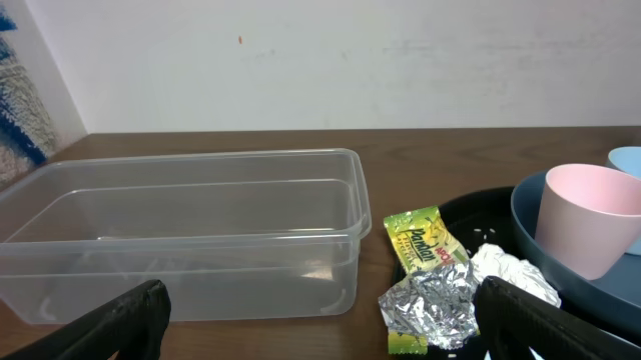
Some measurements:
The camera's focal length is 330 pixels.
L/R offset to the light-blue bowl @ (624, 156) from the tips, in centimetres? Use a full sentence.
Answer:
Lining my fingers up with the light-blue bowl @ (624, 156) takes a sideways move of 28.4 cm right.
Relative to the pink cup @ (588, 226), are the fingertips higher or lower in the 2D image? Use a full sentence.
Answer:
In the 2D image, the fingertips appear lower than the pink cup @ (588, 226).
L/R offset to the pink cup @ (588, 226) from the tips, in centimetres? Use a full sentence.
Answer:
Lining my fingers up with the pink cup @ (588, 226) takes a sideways move of 20.2 cm right.
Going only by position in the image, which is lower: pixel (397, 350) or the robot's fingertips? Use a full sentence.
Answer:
Pixel (397, 350) is lower in the image.
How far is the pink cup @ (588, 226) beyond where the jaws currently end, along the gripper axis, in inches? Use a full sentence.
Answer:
Projected onto the approach axis, the distance from the fingertips to the pink cup @ (588, 226) comes to 5.3 in.
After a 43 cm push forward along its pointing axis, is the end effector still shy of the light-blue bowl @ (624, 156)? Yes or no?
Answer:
No
